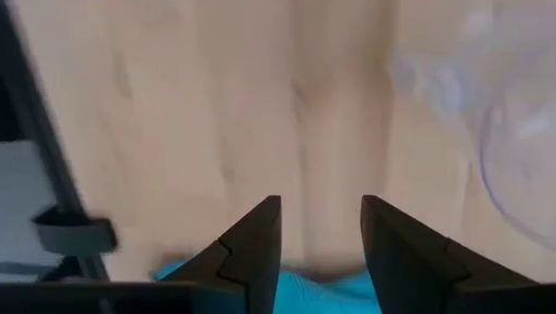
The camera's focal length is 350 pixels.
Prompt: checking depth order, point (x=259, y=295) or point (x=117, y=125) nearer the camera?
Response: point (x=259, y=295)

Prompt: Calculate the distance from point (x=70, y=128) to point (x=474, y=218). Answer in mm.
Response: 239

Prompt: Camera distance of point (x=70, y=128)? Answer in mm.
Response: 211

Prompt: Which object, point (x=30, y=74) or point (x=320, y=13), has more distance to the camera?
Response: point (x=30, y=74)

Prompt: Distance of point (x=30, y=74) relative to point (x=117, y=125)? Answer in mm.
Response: 54

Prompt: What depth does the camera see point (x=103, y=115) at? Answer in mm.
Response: 203

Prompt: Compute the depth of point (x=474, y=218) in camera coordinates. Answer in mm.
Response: 190

